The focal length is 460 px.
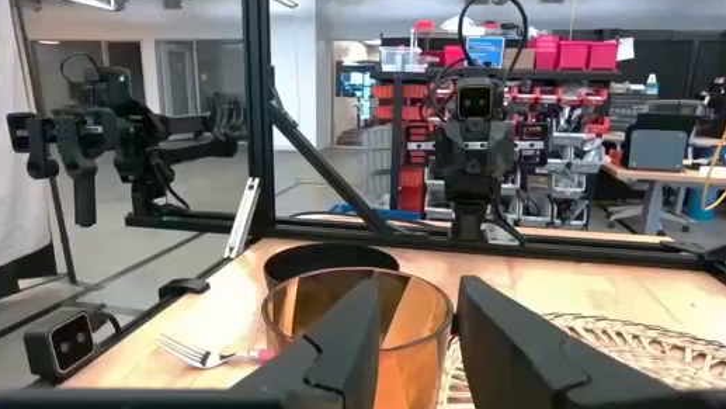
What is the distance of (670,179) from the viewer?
1.954 m

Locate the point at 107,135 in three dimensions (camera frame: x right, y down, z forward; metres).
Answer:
(-0.405, -0.109, 0.723)

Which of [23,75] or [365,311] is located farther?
[23,75]

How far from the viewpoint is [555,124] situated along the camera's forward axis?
212.5cm

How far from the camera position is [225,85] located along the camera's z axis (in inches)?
196.32

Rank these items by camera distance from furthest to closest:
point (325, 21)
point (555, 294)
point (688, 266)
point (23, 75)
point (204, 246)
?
point (325, 21) → point (204, 246) → point (23, 75) → point (688, 266) → point (555, 294)

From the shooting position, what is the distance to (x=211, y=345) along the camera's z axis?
1.526 ft

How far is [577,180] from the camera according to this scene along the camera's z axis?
211.8 centimetres

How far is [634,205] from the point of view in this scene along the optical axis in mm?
3568

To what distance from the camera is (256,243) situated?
2.547 ft

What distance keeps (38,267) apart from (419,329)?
8.983 ft

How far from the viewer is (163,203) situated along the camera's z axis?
2.889 ft

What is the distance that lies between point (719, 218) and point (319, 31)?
417.1cm

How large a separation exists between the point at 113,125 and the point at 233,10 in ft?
15.378

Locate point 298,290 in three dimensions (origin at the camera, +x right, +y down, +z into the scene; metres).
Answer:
(-0.034, 0.046, 0.240)

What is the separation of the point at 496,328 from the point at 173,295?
57.5 cm

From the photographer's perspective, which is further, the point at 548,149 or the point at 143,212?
the point at 548,149

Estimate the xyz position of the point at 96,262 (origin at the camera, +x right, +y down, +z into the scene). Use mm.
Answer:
(-1602, 347, 2718)

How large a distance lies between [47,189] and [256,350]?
102.67 inches

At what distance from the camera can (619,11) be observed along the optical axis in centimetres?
431.4

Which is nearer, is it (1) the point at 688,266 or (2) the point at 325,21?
(1) the point at 688,266

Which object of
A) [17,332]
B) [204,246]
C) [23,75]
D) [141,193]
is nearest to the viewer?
[141,193]

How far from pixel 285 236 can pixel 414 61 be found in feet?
7.241
